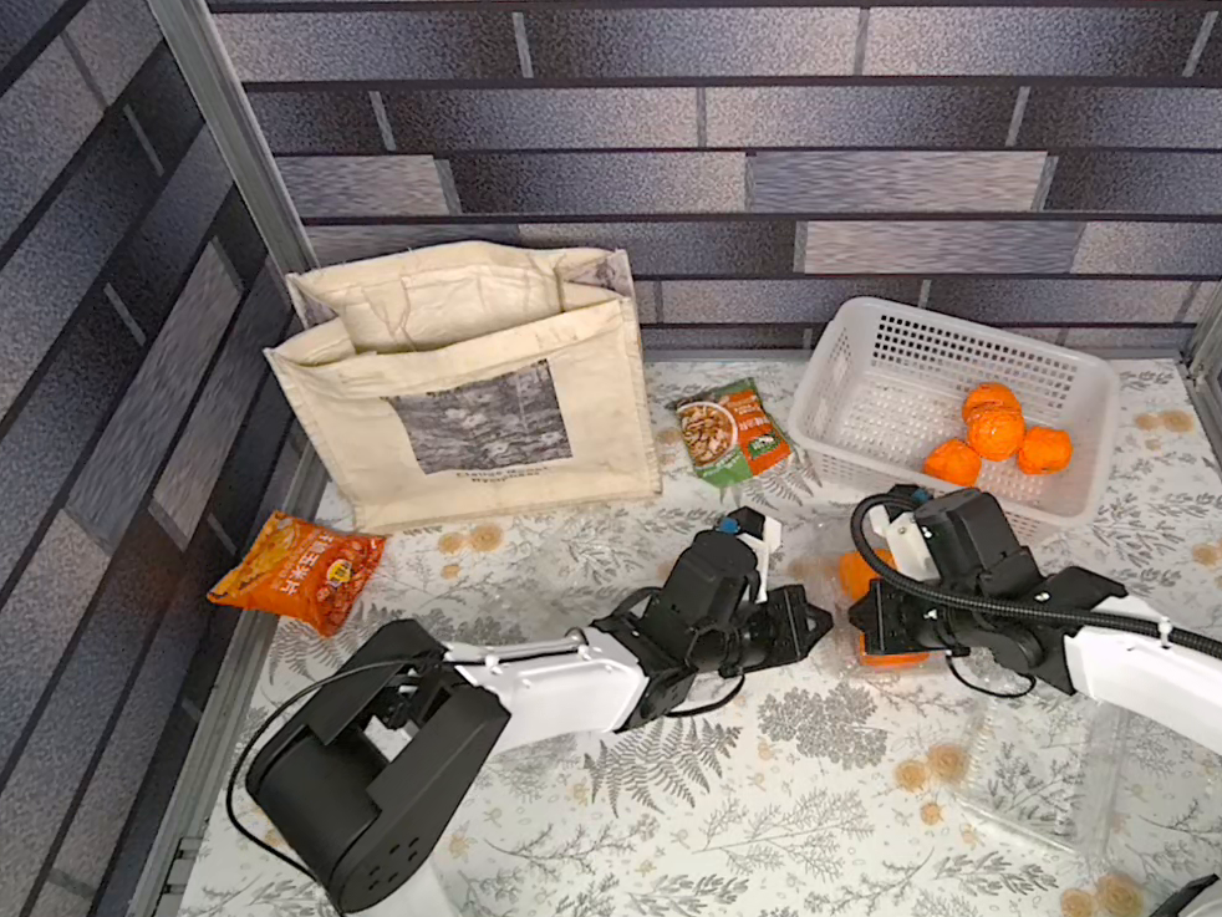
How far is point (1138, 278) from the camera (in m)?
1.190
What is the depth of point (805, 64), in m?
0.970
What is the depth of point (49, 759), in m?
0.739
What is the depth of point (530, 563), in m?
1.033
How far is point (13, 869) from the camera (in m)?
0.702
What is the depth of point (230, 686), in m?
0.989
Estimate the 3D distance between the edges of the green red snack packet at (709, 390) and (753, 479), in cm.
13.4
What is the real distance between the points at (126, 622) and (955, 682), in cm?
75.2
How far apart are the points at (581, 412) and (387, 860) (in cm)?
56.9
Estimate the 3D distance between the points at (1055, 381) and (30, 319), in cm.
104.3
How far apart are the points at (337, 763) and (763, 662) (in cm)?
40.8
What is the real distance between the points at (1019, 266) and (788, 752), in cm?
68.0
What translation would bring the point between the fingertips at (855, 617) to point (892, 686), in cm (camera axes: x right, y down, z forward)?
4.8, 8.4, 6.4
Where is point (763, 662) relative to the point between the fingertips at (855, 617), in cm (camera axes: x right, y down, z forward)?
-9.2, 2.7, -6.7
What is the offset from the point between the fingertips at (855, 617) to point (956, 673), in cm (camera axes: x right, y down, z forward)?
6.9, 2.5, -11.4
